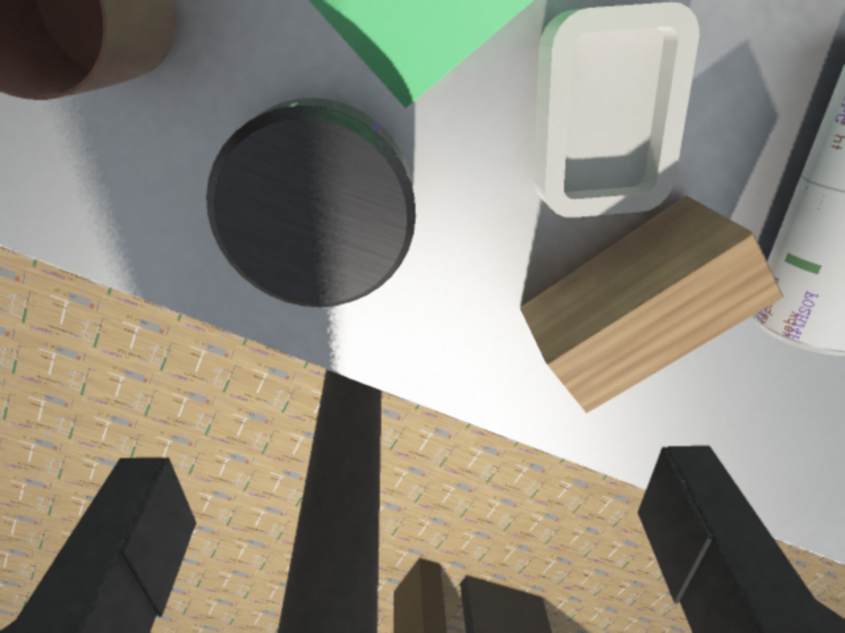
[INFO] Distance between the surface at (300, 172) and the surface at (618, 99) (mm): 137
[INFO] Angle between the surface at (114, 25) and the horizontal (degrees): 90
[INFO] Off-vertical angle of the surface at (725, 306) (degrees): 90
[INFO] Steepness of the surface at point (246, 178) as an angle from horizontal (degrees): 0
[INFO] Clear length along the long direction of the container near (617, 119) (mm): 65
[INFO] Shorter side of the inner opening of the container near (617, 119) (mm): 41
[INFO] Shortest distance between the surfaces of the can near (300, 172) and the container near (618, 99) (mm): 57
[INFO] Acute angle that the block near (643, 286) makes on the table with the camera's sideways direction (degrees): 38
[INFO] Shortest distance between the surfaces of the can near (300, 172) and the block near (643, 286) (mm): 73
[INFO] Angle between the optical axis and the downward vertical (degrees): 29
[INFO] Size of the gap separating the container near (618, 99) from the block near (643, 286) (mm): 15
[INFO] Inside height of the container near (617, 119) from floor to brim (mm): 12
